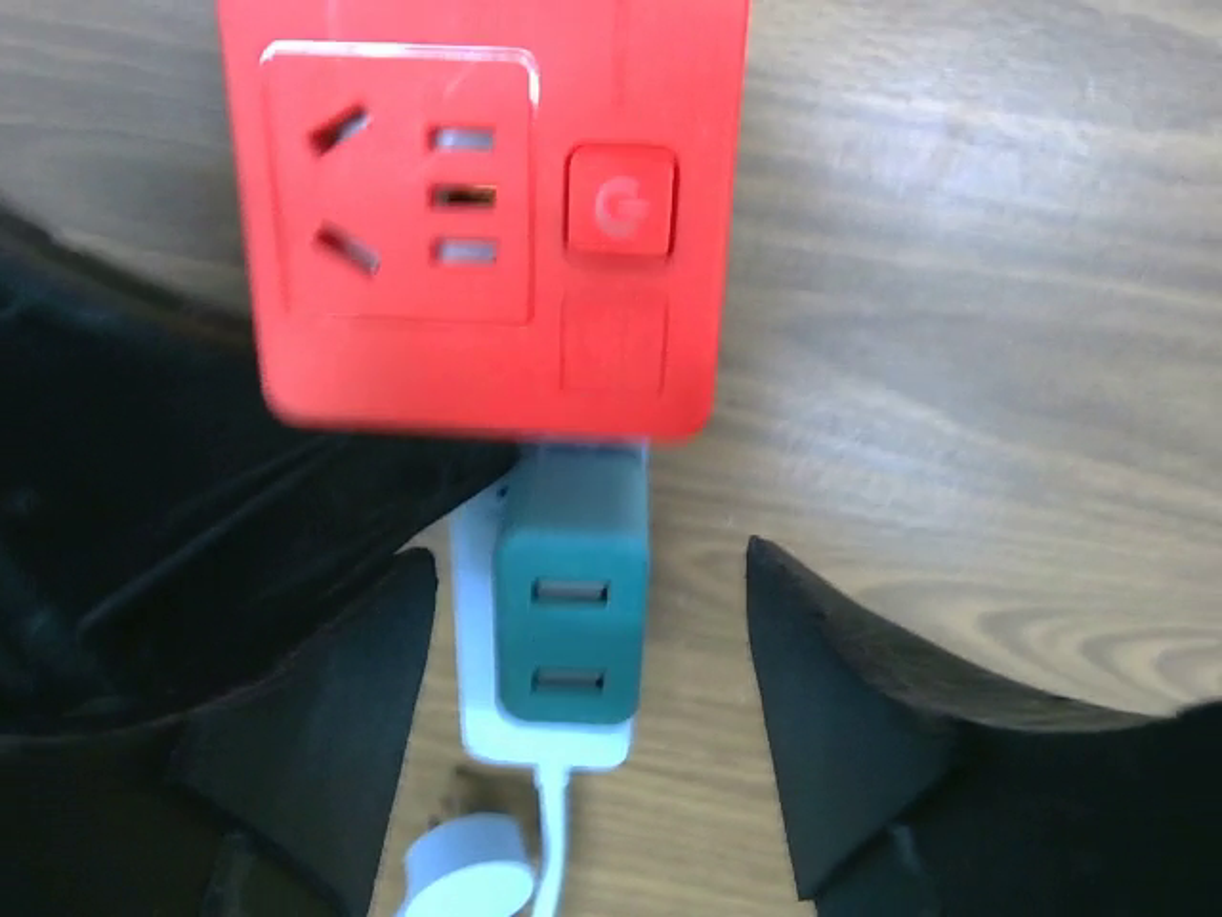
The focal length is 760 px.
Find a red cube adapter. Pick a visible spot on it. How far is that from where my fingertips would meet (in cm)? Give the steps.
Where the fingertips would meet: at (588, 562), depth ~ 14.9 cm
Red cube adapter: at (485, 182), depth ~ 8.8 cm
Ahead = object depth - fingertip depth = 8.8 - 14.9 = -6.1 cm
Right of the fingertips ~ -1.0 cm
Down from the fingertips ~ -5.2 cm
Total distance = sqrt(ahead**2 + right**2 + down**2) = sqrt((-6.1)**2 + (-1.0)**2 + (-5.2)**2) = 8.1 cm
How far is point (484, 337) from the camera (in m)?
0.094
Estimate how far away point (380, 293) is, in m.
0.093
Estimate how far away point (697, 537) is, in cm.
19.9
